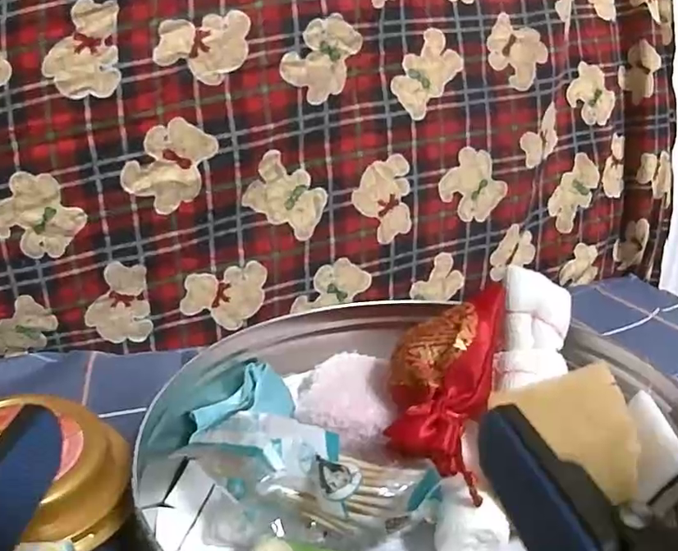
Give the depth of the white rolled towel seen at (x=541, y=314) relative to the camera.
27.8 cm
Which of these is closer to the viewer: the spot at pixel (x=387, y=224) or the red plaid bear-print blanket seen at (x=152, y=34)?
the red plaid bear-print blanket seen at (x=152, y=34)
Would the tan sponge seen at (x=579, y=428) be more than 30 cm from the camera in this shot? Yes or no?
no
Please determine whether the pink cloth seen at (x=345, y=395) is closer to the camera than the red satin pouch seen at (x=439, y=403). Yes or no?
no
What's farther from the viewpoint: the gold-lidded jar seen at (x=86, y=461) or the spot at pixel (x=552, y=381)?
the spot at pixel (x=552, y=381)
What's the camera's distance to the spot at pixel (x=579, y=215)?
53.4 cm
